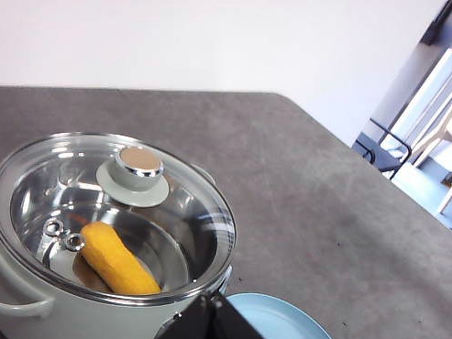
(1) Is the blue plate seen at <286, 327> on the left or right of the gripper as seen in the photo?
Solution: Right.
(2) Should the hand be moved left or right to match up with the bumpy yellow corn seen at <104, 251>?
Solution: Left.
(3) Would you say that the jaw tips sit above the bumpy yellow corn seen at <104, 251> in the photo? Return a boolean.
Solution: False.
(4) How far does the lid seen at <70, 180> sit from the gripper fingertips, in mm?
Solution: Approximately 380 millimetres.
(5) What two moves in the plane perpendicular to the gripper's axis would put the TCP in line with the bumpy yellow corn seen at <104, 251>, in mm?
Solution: Left 110 millimetres; down 111 millimetres.
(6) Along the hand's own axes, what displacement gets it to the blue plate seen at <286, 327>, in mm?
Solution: Right 100 millimetres; down 252 millimetres; forward 348 millimetres.
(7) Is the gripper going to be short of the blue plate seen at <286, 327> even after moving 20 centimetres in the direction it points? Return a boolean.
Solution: True
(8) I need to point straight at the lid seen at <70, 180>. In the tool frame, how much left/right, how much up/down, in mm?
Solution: Left 158 millimetres; down 51 millimetres.
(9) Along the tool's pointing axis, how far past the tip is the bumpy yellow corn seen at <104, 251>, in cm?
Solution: Approximately 28.2 centimetres.
